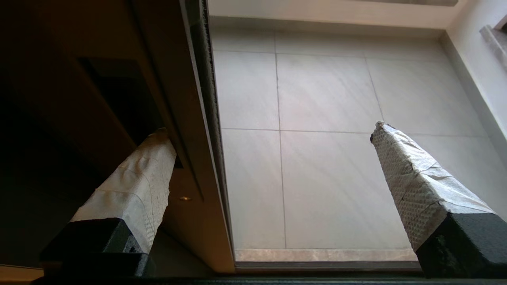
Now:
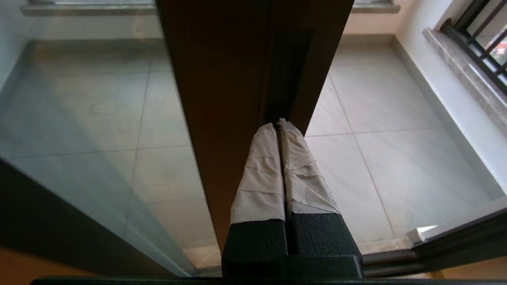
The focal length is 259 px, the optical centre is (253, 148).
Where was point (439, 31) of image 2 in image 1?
[500, 30]
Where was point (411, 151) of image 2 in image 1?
[448, 159]
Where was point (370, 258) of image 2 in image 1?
[391, 265]
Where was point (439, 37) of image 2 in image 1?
[499, 37]
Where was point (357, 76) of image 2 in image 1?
[398, 72]
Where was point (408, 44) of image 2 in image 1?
[460, 42]
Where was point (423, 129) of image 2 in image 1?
[464, 137]
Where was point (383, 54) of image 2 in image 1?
[429, 50]
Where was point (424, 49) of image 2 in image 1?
[479, 49]
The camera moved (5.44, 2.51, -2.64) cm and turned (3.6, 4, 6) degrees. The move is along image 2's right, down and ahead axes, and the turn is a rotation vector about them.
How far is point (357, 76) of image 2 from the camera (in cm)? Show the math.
In image 1: (398, 72)
Lens distortion: small
Corrected for the turn = (398, 72) rotated by (-3.6, -4, -6) degrees = (366, 79)
Parallax in x = 366 - 357 = 9 px, too small to triangulate
Estimated depth ≈ 176.6 cm
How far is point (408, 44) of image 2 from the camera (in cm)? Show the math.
In image 1: (460, 42)
Lens distortion: small
Corrected for the turn = (460, 42) rotated by (-3.6, -4, -6) degrees = (417, 47)
Parallax in x = 417 - 408 = 9 px, too small to triangulate
Estimated depth ≈ 182.9 cm
